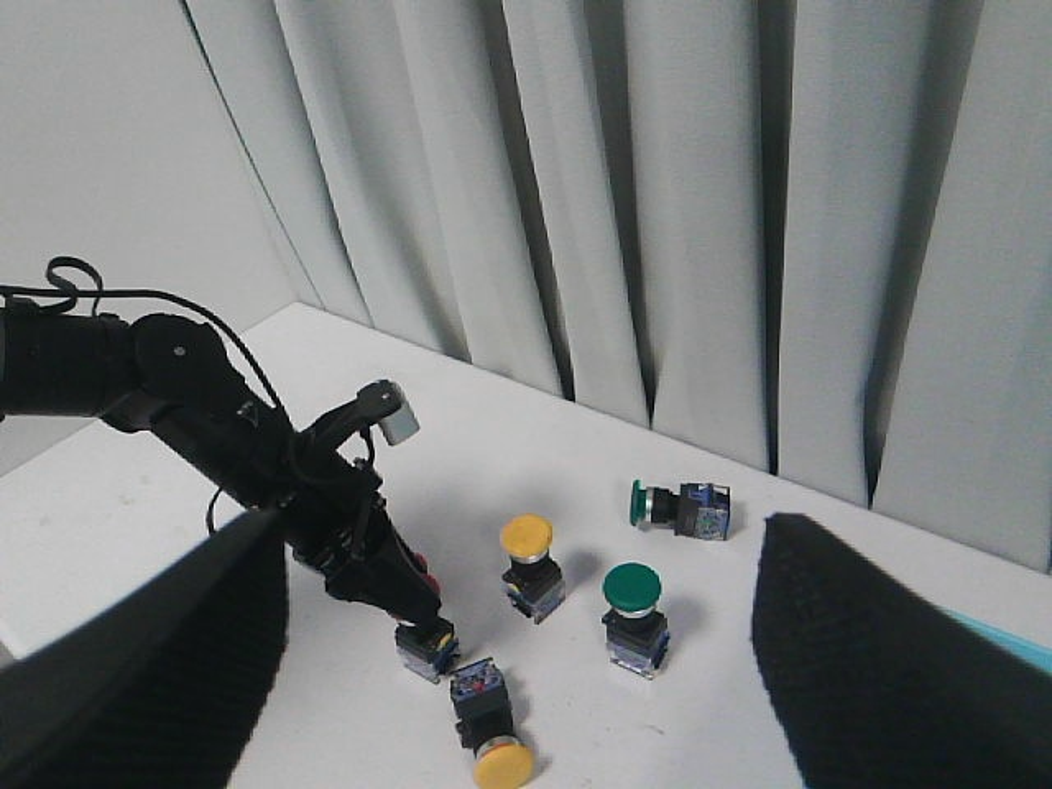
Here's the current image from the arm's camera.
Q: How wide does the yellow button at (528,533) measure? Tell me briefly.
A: That'd be about 35 millimeters.
